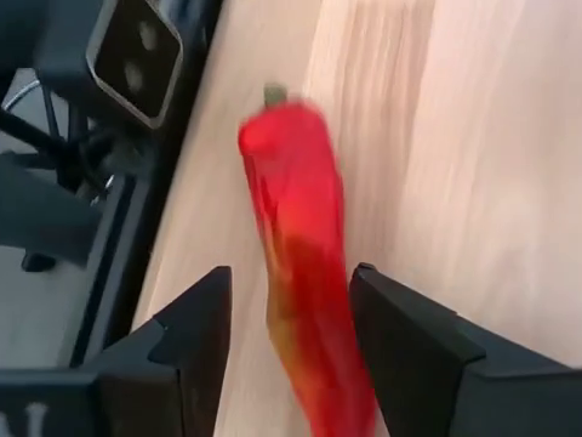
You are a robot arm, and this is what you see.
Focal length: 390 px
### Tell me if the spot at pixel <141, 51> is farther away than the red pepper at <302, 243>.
Yes

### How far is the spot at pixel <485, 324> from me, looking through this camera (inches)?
The spot at pixel <485, 324> lies at roughly 5.3 in from the camera.

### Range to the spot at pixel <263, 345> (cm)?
Relative to the camera, the spot at pixel <263, 345> sits at a depth of 14.8 cm.

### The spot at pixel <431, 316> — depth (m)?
The spot at pixel <431, 316> is at a depth of 0.078 m.

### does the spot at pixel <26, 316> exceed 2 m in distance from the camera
No

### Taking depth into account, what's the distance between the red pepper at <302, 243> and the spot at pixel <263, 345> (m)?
The red pepper at <302, 243> and the spot at pixel <263, 345> are 0.052 m apart.

